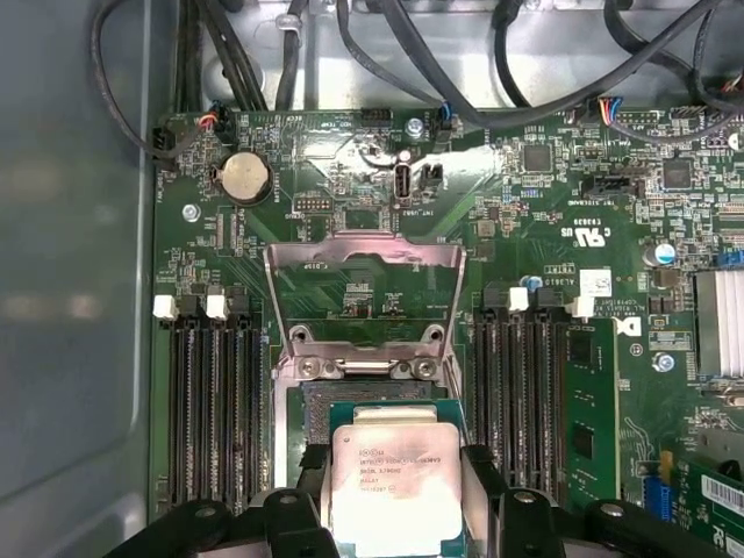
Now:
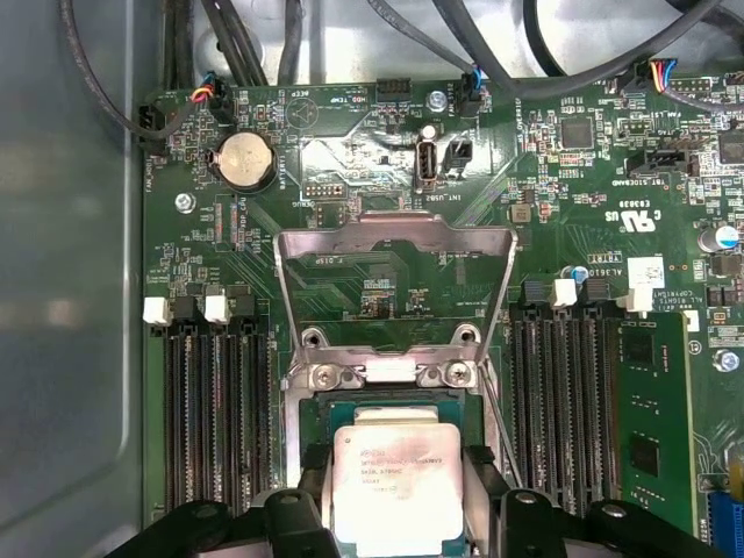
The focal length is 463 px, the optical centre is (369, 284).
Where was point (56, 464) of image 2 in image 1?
[79, 434]
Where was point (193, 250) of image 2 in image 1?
[197, 254]
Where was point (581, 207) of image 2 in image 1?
[540, 224]
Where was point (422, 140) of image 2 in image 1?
[399, 162]
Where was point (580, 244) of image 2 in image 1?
[538, 256]
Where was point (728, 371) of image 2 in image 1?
[664, 371]
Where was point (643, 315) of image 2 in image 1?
[585, 320]
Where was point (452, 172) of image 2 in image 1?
[427, 190]
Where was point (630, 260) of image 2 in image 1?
[582, 272]
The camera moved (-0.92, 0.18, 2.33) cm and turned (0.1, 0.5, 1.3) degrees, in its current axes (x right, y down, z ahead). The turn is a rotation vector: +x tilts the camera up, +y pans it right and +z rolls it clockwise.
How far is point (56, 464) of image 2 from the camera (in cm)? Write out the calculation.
Same point in image 1: (79, 434)
Lens distortion: small
Without the rotation = (79, 434) rotated by (-0.1, -0.5, -1.3) degrees = (77, 442)
Parallax in y = 442 − 464 = -22 px
Pixels from centre = 442 − 284 = 158 px
Depth = (focal length × move down − pixels from centre × move ahead) / parallax = (463 × 0.18 − 158 × 2.33) / (-22) = (83.34 − 368.14) / (-22) = -284.8 / (-22) = 12.9 cm
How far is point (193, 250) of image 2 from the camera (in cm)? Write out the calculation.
Same point in image 1: (197, 254)
Lens distortion: small
Without the rotation = (197, 254) rotated by (-0.1, -0.5, -1.3) degrees = (192, 259)
Parallax in y = 259 − 250 = 9 px, too small to triangulate
Depth ≈ 17.0 cm
